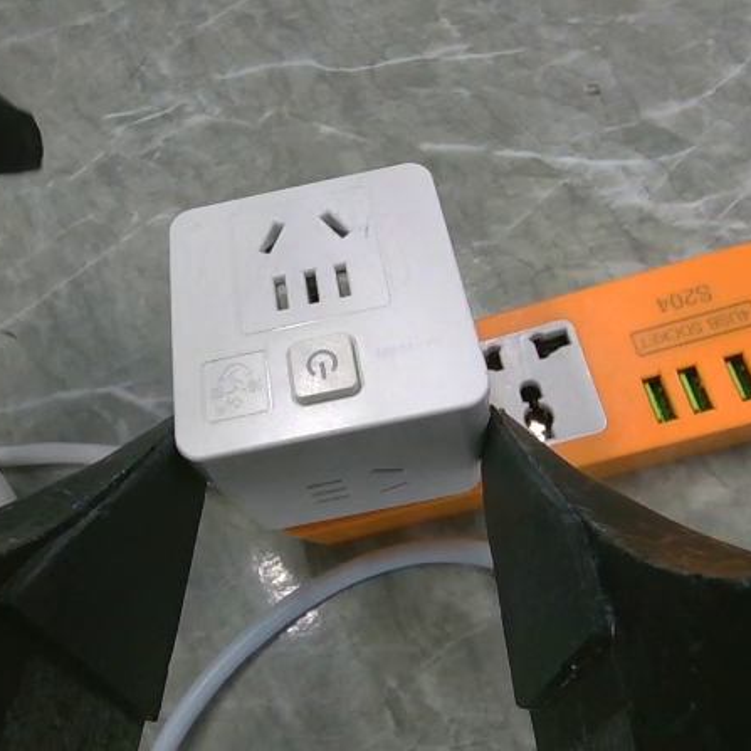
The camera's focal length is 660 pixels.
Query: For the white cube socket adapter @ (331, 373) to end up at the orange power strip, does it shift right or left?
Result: Right
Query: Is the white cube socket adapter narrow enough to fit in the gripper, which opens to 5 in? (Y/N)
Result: Y
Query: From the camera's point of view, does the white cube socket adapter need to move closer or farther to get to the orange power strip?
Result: Farther
